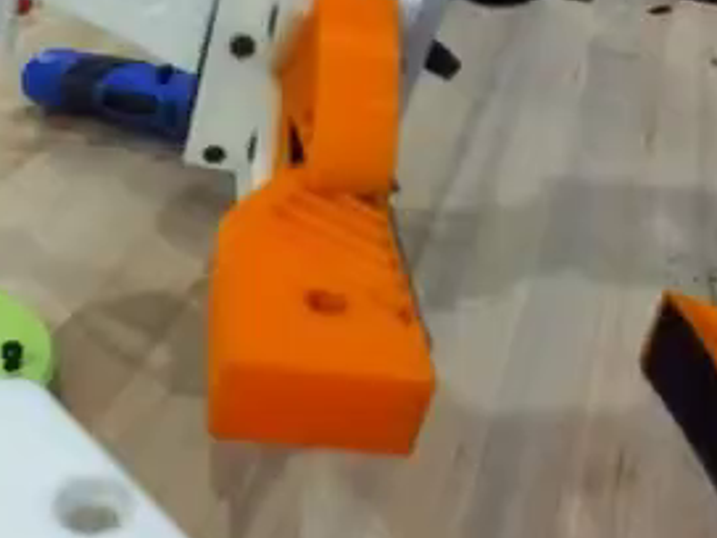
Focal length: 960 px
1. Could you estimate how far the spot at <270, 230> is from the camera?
about 7.8 inches
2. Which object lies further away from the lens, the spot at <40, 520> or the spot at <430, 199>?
the spot at <430, 199>
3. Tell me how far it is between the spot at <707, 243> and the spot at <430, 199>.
about 6.1 inches
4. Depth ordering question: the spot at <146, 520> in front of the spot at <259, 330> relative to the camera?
yes
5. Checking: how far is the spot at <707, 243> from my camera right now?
about 22.7 inches
